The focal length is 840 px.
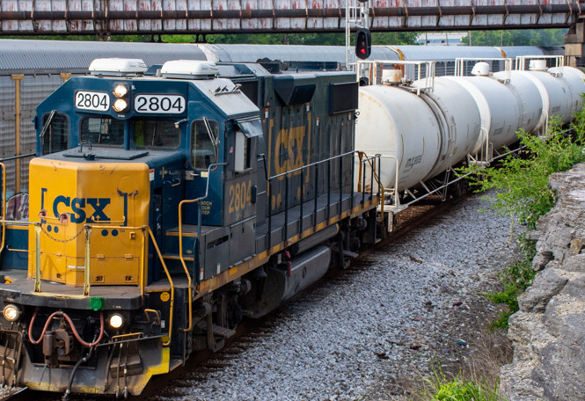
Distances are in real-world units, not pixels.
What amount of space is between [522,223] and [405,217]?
690 centimetres

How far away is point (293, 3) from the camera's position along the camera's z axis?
154 ft

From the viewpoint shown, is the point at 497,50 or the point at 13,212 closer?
the point at 13,212

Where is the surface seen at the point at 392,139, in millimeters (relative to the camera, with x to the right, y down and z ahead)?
(1858, -1131, 15550)

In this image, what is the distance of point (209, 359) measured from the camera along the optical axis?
9.92 m

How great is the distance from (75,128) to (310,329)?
161 inches

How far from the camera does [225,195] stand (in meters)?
9.30

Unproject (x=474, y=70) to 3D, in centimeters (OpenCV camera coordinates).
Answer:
(503, -358, 2329)

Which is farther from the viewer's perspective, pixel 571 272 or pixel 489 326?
pixel 489 326

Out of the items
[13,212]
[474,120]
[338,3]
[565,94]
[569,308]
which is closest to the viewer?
[569,308]

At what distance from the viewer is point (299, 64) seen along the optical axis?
14.0m

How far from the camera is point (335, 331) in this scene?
1110 cm

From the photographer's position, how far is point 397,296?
507 inches

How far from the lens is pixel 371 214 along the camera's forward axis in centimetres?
1556

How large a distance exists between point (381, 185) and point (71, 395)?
8.10m

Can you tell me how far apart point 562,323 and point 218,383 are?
4100mm

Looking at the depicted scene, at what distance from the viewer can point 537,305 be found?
7.52 meters

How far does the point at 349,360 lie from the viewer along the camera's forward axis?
10.0 meters

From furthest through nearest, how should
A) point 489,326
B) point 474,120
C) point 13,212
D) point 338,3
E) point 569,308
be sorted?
point 338,3, point 474,120, point 13,212, point 489,326, point 569,308

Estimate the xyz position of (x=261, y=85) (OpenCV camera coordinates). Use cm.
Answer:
(-40, -149, 1089)

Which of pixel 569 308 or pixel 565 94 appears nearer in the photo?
pixel 569 308

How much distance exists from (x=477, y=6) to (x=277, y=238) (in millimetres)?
39603

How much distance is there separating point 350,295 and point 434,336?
7.08 feet
